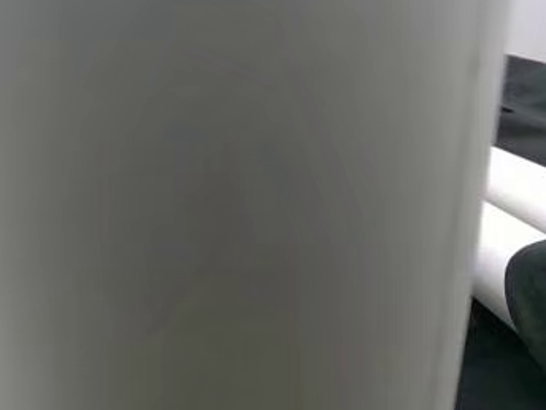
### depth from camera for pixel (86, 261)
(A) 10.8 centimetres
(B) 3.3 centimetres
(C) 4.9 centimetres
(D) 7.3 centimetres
C

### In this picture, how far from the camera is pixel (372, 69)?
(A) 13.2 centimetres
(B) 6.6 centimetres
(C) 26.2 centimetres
B

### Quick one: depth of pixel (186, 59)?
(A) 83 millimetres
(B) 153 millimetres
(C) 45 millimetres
C

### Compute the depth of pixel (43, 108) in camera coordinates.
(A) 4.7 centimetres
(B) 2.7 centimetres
A

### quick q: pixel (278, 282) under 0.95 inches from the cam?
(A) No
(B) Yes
A

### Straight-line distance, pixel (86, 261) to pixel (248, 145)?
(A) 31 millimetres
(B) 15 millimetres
B

